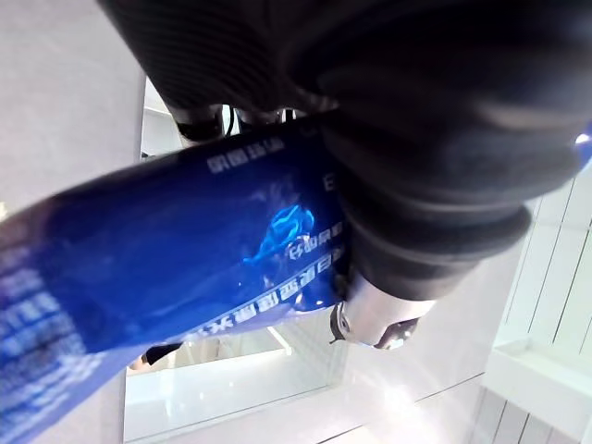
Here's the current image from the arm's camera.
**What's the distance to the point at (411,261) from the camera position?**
6.0 cm

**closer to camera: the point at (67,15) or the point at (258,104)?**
the point at (258,104)

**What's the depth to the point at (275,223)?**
7.1 cm

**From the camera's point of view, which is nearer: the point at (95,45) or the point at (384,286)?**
the point at (384,286)

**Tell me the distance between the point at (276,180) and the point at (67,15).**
51.9 cm

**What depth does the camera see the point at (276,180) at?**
6.8 cm

